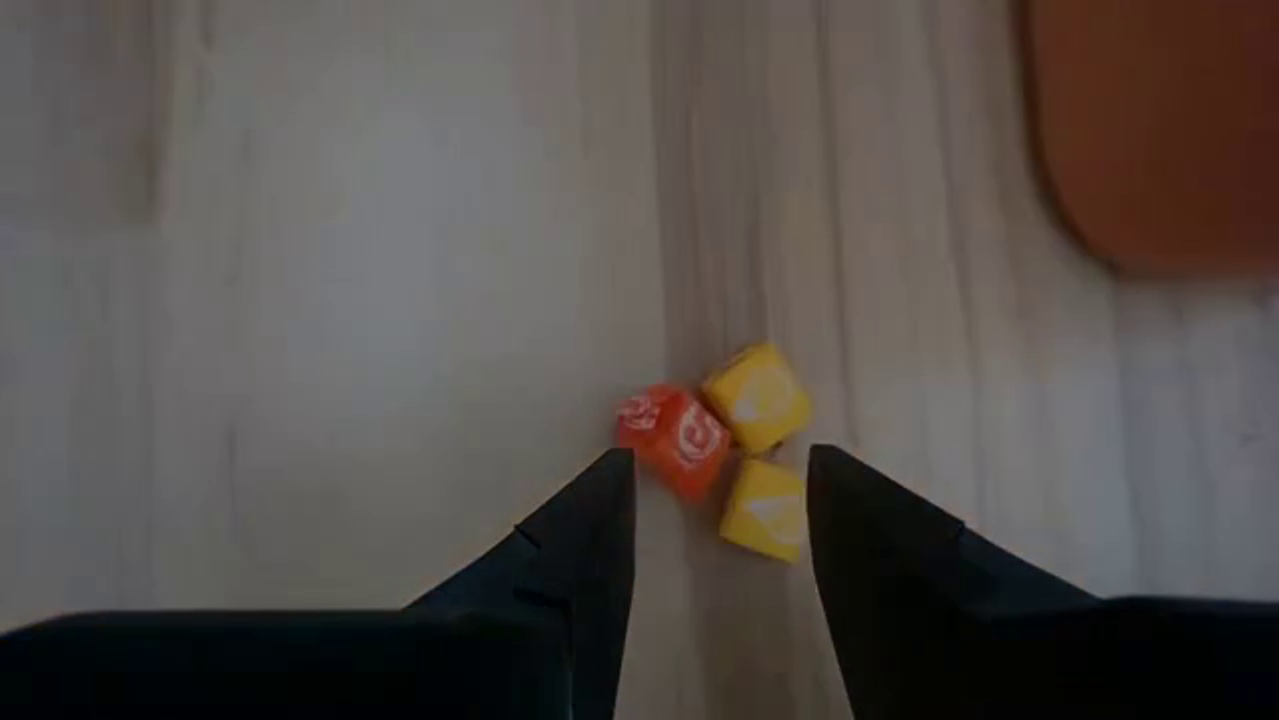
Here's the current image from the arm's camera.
Along the camera's axes, how far is it from the small yellow candy at (766, 519) to the orange candy at (672, 433) in each of left/right, up/down and forward/back? No need to be exact. left by 2 centimeters, then up by 2 centimeters, then back by 1 centimeter
Is the orange candy at (672, 433) wider than 3 centimeters across? Yes or no? no
